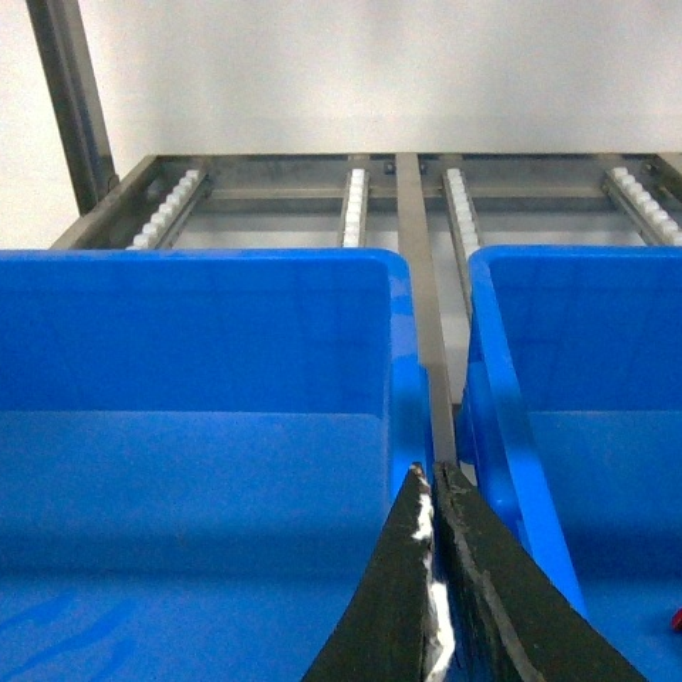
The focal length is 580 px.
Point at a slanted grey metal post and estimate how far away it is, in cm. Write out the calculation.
Location: (70, 98)
Edges: (54, 108), (98, 97)
Size in the image = √((98 - 54)² + (108 - 97)²) = 45 px
Real size ≈ 6.5 cm
Distance from the camera = focal length · real size / size in the image = 580 · 6.5 / 45 = 83.8 cm
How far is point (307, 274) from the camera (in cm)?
40.6
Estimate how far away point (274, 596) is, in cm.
37.3
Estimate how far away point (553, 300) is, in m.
0.422
